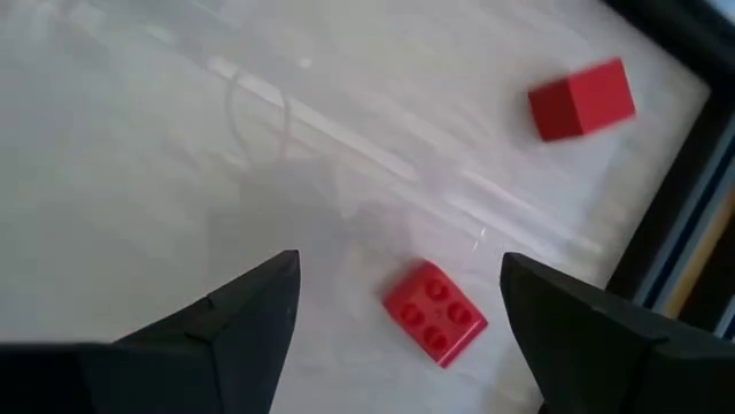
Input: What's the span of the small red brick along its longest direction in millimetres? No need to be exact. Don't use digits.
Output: Forty-six millimetres
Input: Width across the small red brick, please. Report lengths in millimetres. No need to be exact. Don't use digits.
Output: Thirty-three millimetres
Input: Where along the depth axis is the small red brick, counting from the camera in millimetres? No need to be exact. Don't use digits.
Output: One hundred seventy-eight millimetres
